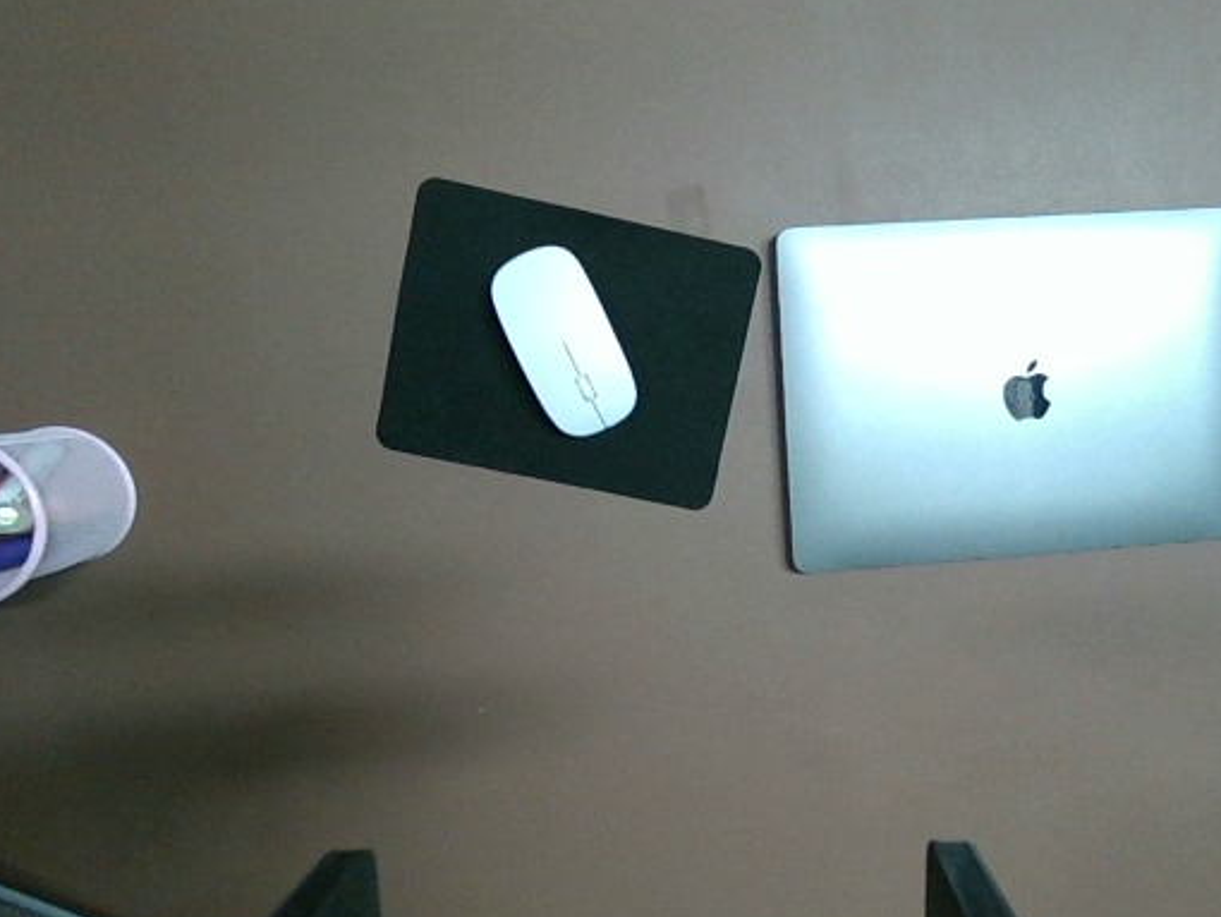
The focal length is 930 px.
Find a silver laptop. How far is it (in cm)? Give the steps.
Pixel: (1009, 386)
Opposite edges: (1012, 220), (1029, 555)
Size in pixels = √((1029 − 1012)² + (555 − 220)²) = 335 px
True size ≈ 20.8 cm
Depth = focal length × true size ÷ size in pixels = 930 × 20.8 ÷ 335 = 57.7 cm
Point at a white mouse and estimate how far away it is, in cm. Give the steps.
Pixel: (556, 326)
Opposite edges: (521, 254), (607, 428)
Size in pixels = √((607 − 521)² + (428 − 254)²) = 194 px
True size ≈ 11.2 cm
Depth = focal length × true size ÷ size in pixels = 930 × 11.2 ÷ 194 = 53.7 cm
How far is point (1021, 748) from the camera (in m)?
0.62
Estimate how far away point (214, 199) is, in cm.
53.2
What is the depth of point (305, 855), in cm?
59.4
